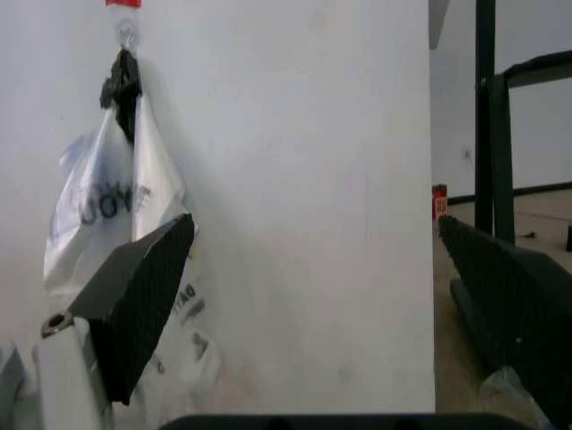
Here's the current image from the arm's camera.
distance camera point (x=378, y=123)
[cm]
51 cm

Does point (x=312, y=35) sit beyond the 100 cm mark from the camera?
nope

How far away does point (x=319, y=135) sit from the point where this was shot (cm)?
51 cm

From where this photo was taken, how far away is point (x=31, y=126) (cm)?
49 cm

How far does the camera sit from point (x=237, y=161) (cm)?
50 cm

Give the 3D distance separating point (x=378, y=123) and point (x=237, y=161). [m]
0.25 m

